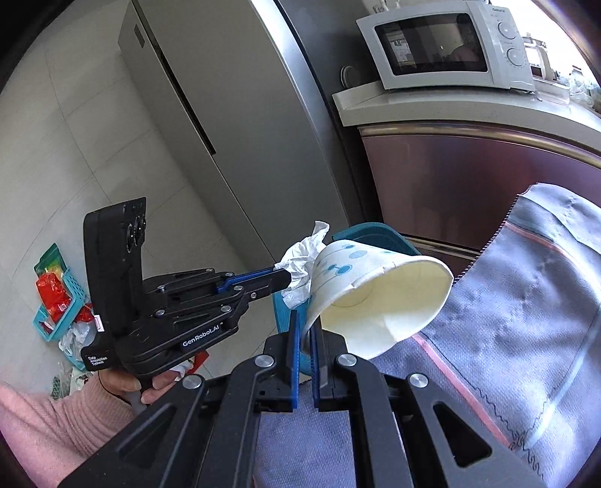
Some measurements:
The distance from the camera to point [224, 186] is 87.8 cm.
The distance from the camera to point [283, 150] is 53.3 cm.
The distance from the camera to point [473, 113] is 26.0 cm.
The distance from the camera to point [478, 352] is 10.4 cm.
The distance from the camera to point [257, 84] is 40.7 cm.
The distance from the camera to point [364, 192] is 60.0 cm.
